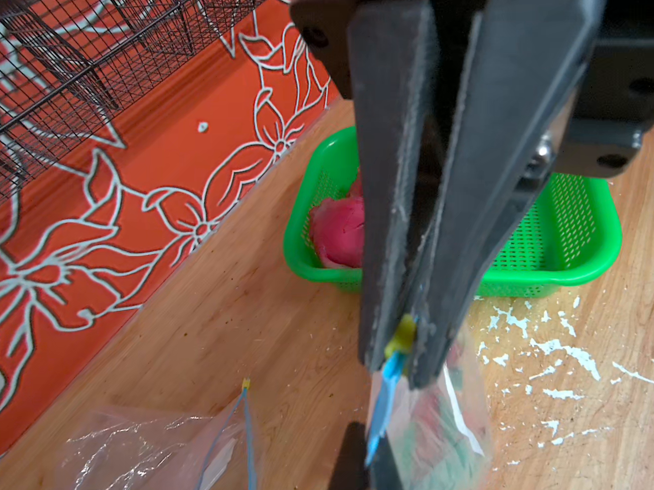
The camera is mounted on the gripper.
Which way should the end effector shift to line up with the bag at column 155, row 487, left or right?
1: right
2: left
2
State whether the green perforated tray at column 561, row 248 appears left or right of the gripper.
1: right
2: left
1
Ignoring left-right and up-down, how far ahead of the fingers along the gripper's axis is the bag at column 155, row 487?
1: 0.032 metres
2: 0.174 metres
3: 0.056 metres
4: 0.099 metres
2
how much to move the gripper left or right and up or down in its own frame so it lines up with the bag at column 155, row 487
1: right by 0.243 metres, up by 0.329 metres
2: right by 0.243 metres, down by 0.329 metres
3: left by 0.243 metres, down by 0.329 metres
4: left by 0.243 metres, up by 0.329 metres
3
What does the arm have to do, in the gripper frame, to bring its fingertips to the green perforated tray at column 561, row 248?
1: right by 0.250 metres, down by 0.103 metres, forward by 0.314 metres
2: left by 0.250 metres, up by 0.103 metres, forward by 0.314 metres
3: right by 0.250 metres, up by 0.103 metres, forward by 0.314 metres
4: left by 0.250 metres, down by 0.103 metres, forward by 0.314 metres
1
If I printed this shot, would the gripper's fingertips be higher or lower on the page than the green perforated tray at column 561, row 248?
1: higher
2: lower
2
